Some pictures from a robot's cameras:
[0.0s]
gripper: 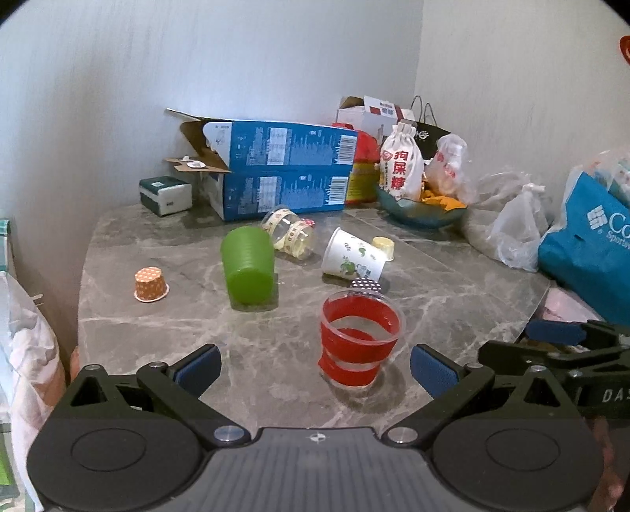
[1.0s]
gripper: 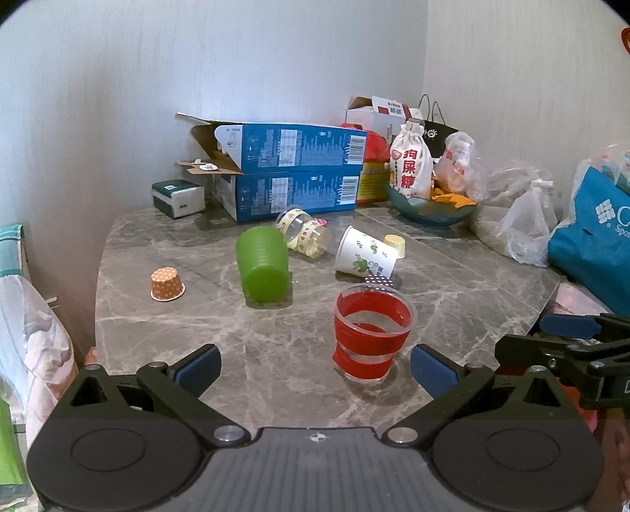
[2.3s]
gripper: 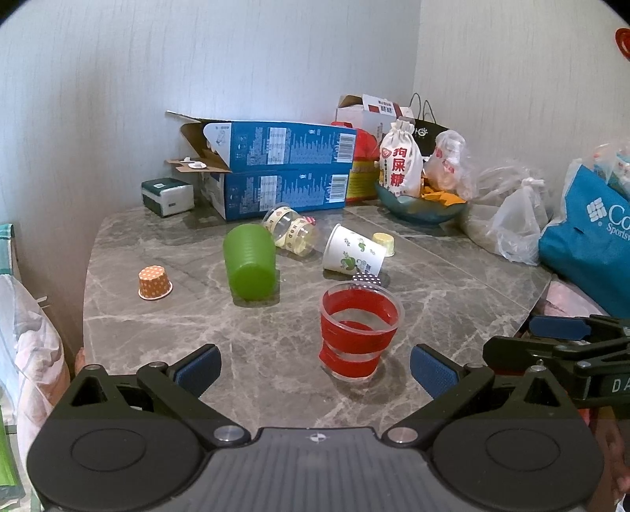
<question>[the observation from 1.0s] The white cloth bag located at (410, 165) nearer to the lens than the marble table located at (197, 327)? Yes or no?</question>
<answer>no</answer>
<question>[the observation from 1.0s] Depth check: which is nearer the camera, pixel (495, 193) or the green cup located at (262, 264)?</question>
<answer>green cup located at (262, 264)</answer>
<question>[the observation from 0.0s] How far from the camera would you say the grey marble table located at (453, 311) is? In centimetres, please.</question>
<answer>38.5</answer>
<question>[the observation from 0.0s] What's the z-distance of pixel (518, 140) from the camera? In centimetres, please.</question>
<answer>72.5</answer>
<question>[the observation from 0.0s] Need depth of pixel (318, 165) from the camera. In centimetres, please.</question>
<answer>61.2</answer>
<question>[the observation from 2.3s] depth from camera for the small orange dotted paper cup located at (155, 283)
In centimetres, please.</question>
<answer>33.2</answer>
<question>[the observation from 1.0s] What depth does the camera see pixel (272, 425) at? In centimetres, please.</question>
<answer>21.8</answer>
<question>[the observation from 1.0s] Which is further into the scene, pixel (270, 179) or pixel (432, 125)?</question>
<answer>pixel (432, 125)</answer>
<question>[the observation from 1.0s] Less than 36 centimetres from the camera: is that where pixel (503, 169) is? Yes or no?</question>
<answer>no</answer>
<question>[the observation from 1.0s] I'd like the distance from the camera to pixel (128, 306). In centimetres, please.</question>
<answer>32.6</answer>
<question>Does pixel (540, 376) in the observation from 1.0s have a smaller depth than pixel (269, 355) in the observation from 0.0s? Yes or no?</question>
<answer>yes</answer>
